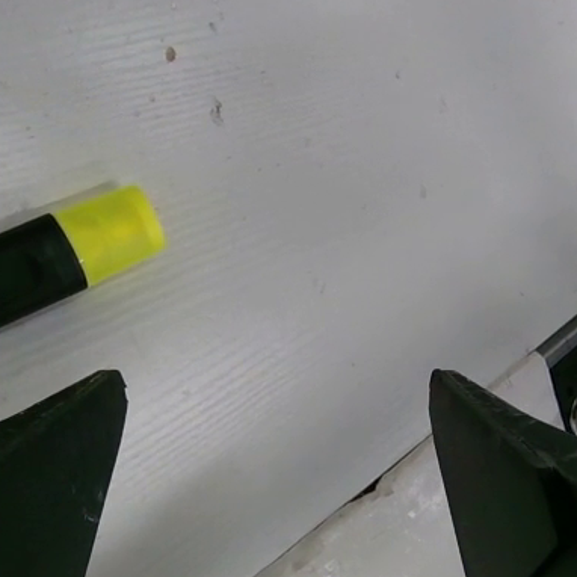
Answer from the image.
<question>Should someone behind the camera, looking the same way, grab the yellow cap at (115, 233) with their left or right hand to avoid reaching across their body? Format: JSON</question>
<answer>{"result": "left"}</answer>
<question>A hand reaching in from which edge of the photo is less likely to knock the yellow cap at (115, 233), right or left? Format: JSON</question>
<answer>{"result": "right"}</answer>
